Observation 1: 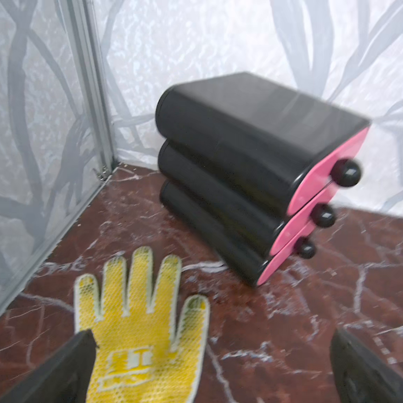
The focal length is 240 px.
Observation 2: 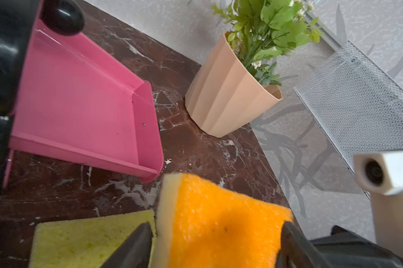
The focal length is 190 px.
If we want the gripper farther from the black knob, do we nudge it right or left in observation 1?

left

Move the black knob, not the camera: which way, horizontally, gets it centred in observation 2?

right

